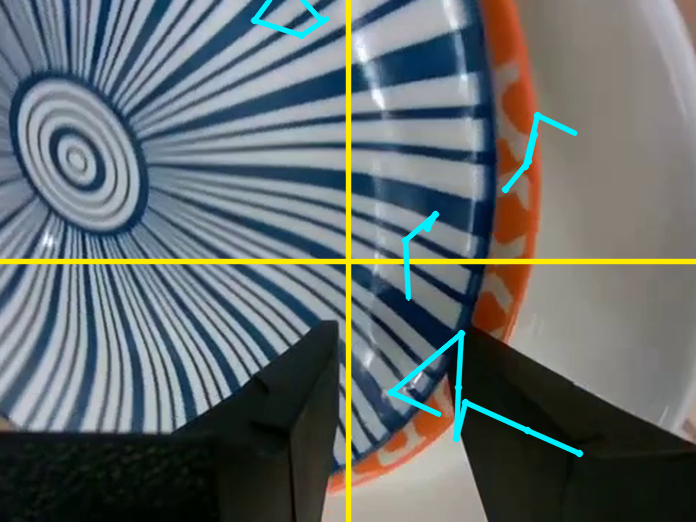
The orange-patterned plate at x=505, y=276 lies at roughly 10 cm from the camera.
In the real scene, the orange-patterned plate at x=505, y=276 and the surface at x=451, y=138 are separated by 3 cm, point to point.
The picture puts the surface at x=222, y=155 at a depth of 12 cm.
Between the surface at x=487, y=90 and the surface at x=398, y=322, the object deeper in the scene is the surface at x=398, y=322.
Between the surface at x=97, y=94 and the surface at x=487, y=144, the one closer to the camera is the surface at x=487, y=144.
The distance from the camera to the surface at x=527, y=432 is 7 cm.
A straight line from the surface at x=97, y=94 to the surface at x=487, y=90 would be 10 cm long.
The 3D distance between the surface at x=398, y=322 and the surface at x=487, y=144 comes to 4 cm.
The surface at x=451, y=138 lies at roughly 9 cm from the camera.
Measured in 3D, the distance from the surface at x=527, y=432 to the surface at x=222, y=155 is 9 cm.
